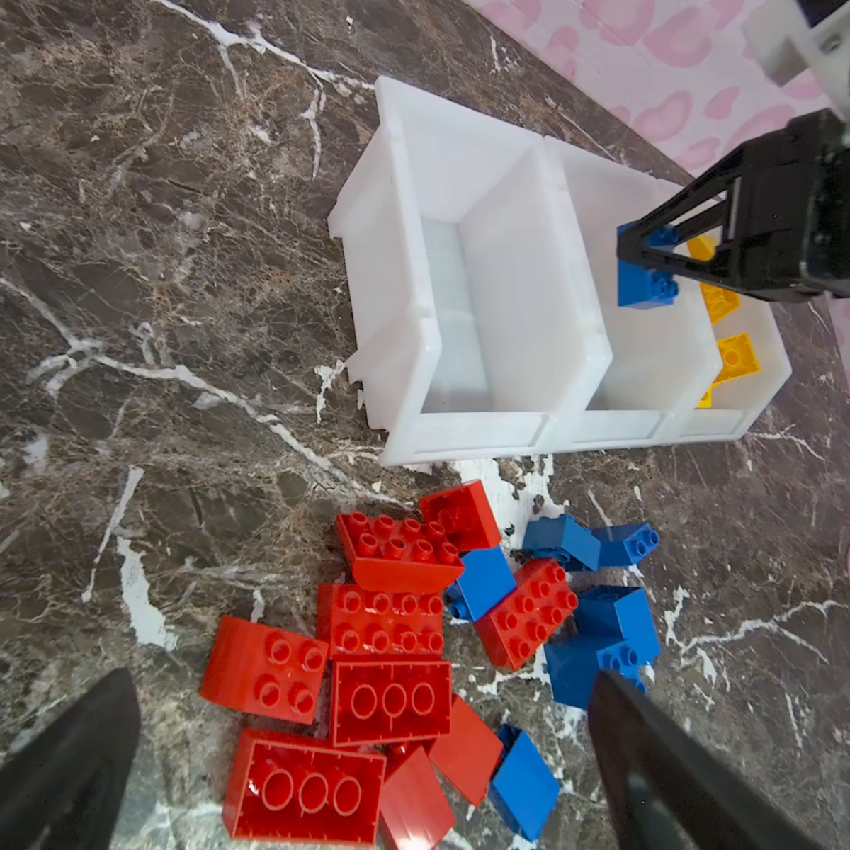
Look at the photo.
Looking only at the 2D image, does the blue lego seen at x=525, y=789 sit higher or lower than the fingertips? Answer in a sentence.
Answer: The blue lego seen at x=525, y=789 is lower in the 2D image.
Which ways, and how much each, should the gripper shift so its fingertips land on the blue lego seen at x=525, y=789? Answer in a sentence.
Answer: It needs 0.086 m to the right, 0.186 m down and 0.080 m forward.
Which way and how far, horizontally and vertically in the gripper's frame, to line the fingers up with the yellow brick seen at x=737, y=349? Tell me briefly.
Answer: Move 0.306 m to the right and 0.036 m down.
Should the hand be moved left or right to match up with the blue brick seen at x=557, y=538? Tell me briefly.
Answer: Right!
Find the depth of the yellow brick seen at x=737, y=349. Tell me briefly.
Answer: Roughly 0.386 m from the viewpoint.
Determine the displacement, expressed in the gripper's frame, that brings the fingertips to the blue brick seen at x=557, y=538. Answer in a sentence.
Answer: It's 0.119 m to the right, 0.101 m down and 0.166 m forward.
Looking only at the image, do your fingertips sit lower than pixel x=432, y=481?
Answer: Yes.
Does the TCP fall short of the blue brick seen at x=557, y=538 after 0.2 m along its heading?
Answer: No.
